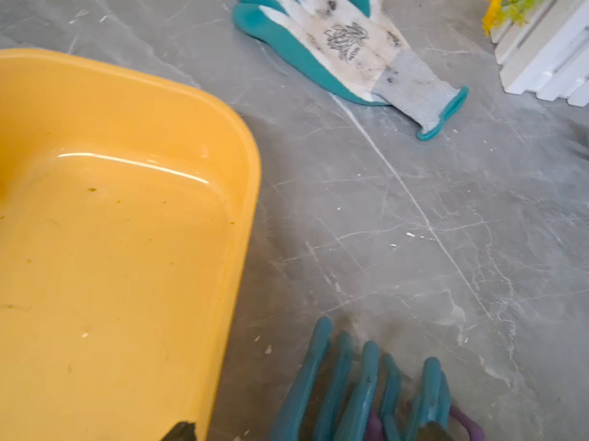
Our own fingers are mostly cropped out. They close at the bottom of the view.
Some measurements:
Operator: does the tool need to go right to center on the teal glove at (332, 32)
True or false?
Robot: true
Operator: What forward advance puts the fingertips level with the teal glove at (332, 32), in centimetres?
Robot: 27.3
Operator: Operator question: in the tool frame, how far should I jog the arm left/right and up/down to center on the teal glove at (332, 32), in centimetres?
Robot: right 2.6, then up 12.2
